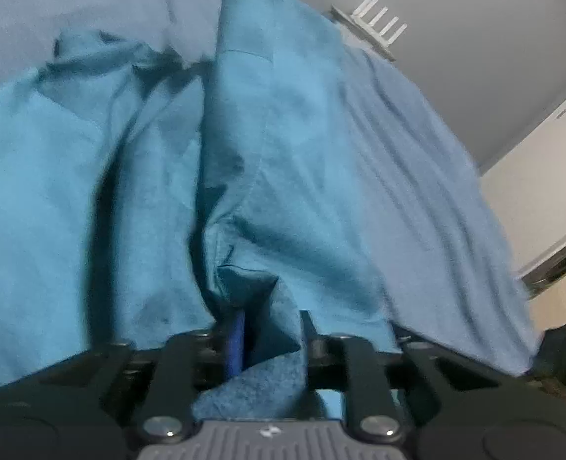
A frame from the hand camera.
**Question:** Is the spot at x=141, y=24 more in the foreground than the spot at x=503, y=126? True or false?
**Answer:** true

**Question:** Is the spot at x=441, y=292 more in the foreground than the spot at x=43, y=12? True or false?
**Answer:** false

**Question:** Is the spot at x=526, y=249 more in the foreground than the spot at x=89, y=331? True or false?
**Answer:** false

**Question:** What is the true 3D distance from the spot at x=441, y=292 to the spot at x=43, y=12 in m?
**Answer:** 0.623 meters

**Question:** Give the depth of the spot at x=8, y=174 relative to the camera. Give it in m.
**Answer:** 0.178 meters

